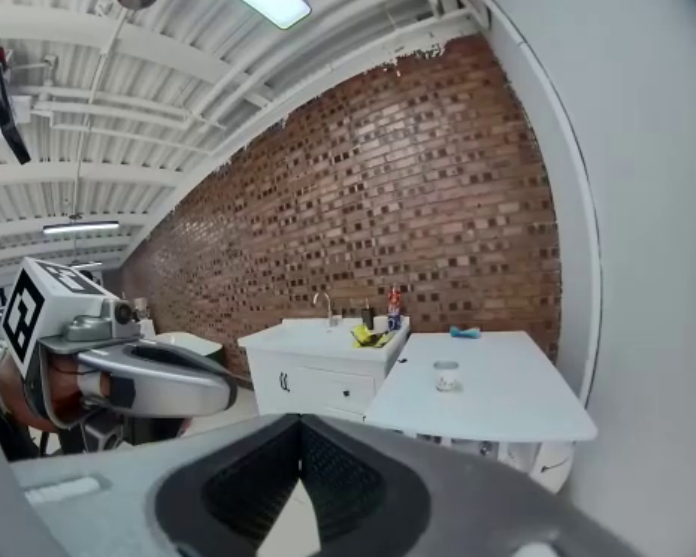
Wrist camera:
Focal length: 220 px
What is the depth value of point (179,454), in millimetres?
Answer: 49 mm
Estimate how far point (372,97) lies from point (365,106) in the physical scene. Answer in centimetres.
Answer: 7.8 cm
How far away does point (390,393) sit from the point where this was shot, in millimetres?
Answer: 669 mm
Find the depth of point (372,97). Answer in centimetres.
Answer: 130.6 cm
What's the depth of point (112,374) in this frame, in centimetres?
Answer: 8.6 cm
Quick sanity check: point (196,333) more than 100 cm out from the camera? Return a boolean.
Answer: true
